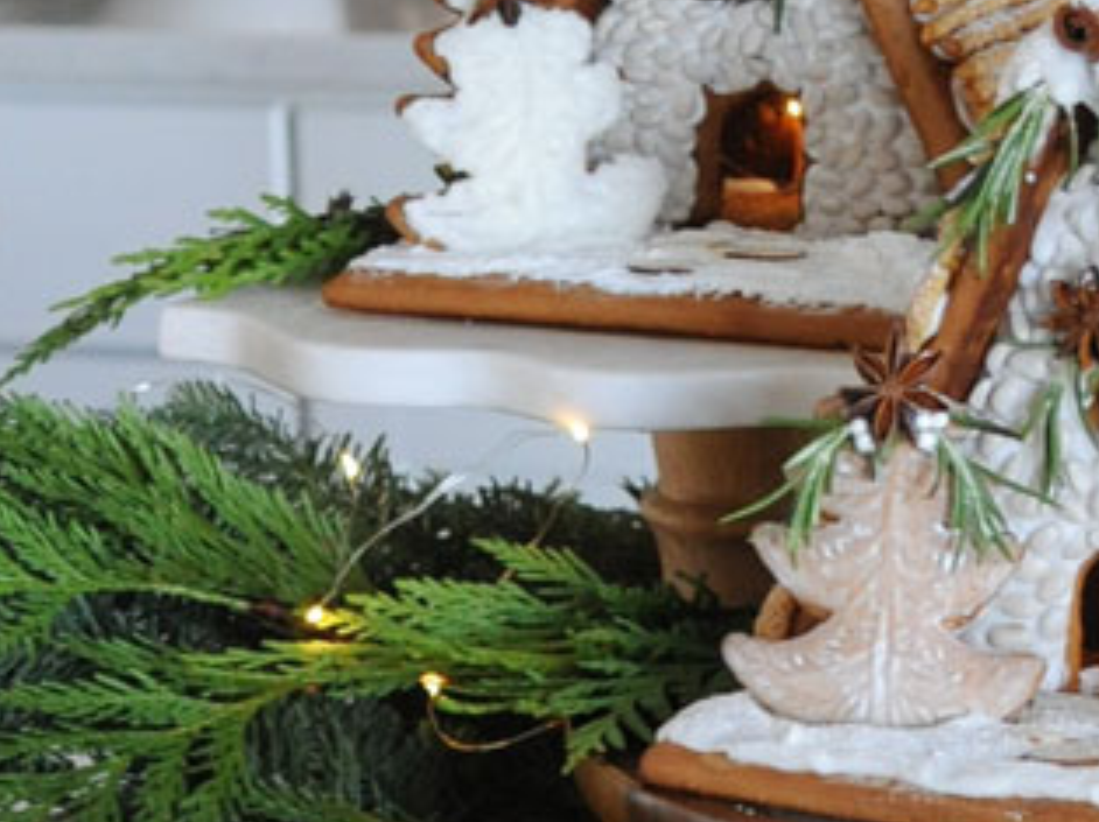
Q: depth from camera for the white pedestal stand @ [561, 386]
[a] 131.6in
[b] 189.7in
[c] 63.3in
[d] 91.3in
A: [c] 63.3in
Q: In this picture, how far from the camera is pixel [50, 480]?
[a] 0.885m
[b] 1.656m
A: [b] 1.656m
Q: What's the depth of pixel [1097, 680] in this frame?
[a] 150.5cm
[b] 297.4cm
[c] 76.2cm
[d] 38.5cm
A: [a] 150.5cm
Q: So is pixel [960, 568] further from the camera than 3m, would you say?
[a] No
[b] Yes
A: [a] No
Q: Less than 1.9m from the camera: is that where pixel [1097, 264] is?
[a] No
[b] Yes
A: [b] Yes
